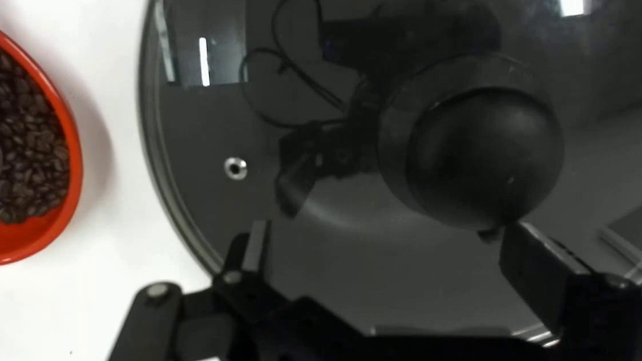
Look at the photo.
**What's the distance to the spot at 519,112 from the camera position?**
about 12.5 centimeters

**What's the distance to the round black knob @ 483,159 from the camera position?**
about 12.7 centimeters

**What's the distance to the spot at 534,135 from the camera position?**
about 12.6 centimeters

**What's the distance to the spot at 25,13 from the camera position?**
about 25.2 centimeters

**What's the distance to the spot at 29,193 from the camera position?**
about 27.8 centimeters

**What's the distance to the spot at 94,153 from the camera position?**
about 28.7 centimeters

